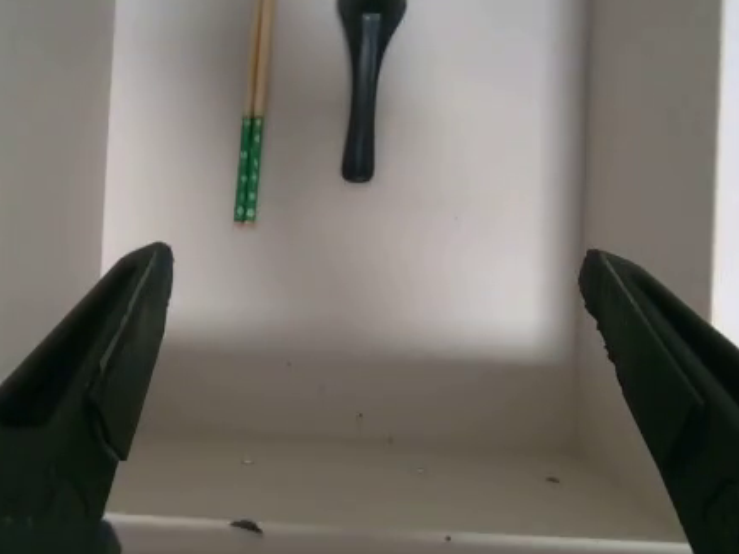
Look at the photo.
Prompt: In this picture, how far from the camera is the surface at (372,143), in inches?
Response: 14.6 inches

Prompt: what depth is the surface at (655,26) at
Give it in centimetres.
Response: 28.6 centimetres

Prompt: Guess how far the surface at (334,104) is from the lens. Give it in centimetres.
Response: 38.3 centimetres

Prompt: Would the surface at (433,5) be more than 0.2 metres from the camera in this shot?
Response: Yep

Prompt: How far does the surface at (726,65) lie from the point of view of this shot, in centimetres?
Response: 23.1 centimetres

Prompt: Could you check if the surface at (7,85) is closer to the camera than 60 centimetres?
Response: Yep

